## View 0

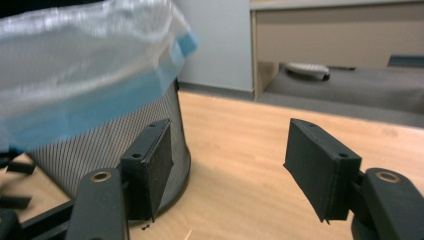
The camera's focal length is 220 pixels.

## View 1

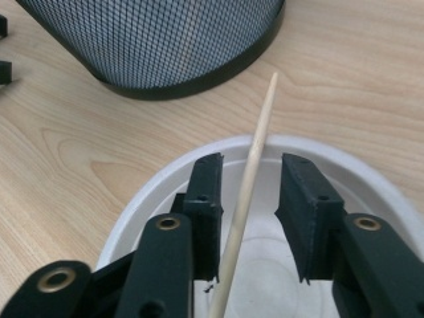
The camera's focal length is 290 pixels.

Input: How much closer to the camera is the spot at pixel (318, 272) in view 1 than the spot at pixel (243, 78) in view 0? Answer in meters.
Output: 1.650
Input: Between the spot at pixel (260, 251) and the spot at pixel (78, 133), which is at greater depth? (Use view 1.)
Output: spot at pixel (78, 133)
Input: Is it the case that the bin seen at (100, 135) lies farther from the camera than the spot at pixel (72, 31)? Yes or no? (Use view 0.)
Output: yes
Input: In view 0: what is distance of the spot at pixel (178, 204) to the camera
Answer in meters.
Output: 0.335
